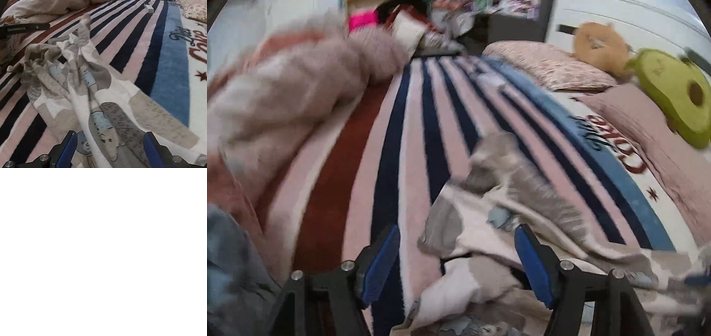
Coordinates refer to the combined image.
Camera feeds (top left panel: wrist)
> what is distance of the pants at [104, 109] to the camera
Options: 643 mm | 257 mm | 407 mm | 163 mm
163 mm
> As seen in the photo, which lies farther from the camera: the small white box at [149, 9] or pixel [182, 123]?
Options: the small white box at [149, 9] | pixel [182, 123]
the small white box at [149, 9]
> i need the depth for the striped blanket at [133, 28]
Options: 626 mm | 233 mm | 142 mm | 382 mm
382 mm
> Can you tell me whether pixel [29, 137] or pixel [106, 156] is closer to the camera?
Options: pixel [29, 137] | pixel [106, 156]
pixel [106, 156]
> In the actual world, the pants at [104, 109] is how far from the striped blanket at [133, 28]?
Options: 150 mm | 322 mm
322 mm
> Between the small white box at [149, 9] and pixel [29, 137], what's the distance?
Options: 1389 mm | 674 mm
674 mm
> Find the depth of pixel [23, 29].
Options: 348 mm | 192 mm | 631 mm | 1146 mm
192 mm
